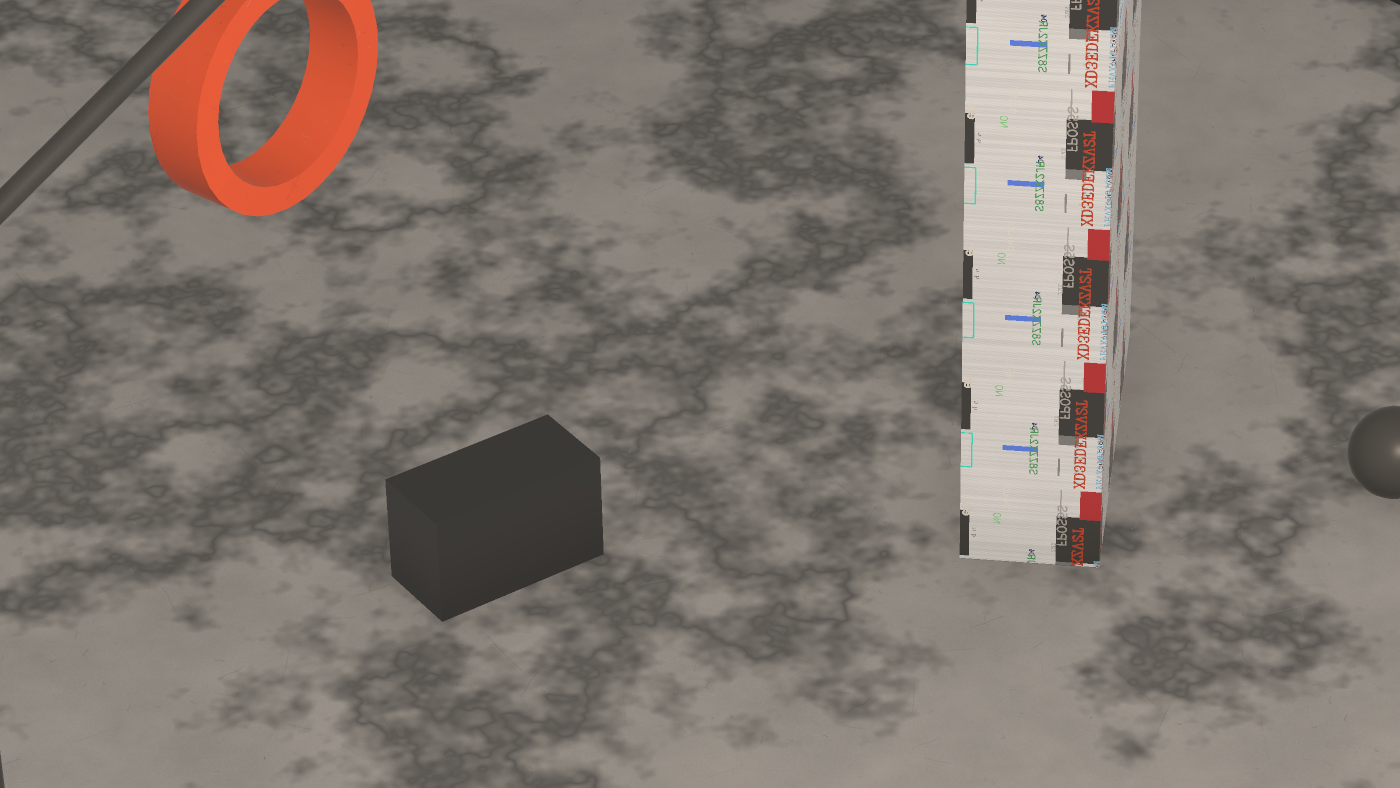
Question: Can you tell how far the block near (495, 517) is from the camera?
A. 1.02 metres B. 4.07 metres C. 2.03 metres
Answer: C

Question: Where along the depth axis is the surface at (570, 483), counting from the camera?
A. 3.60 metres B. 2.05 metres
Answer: B

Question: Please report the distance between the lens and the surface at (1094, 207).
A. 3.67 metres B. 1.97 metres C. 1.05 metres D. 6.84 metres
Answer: B

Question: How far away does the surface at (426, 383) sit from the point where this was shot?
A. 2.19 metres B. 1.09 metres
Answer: A

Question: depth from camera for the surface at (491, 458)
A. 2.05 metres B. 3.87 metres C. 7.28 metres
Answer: A

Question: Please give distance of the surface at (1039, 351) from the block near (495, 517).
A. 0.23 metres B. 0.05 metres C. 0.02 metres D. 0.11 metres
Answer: A

